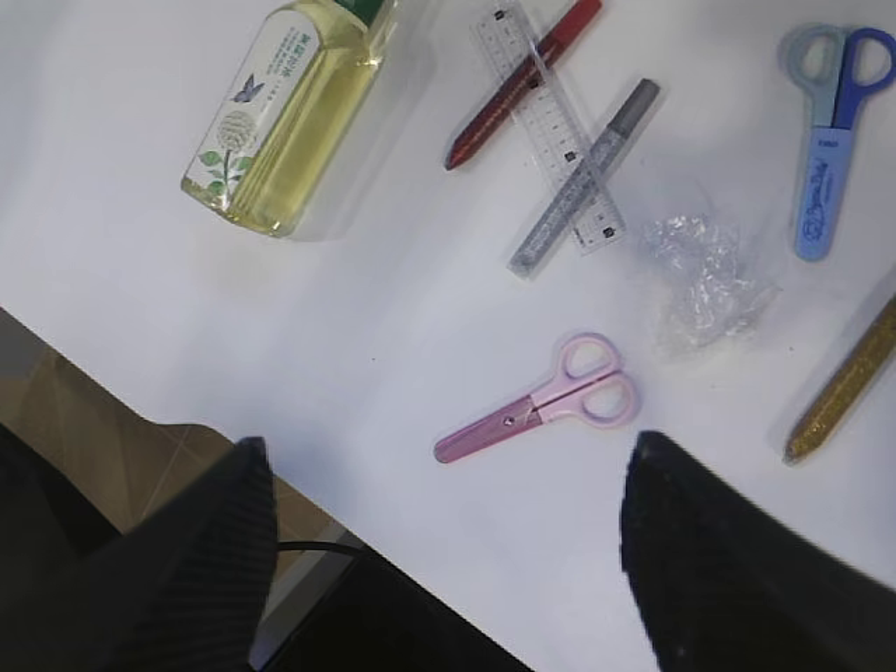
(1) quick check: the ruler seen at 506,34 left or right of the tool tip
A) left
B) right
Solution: B) right
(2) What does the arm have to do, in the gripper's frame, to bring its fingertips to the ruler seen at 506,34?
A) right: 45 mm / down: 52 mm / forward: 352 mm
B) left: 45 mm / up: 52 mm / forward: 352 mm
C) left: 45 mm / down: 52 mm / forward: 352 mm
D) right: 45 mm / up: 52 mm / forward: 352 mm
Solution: D) right: 45 mm / up: 52 mm / forward: 352 mm
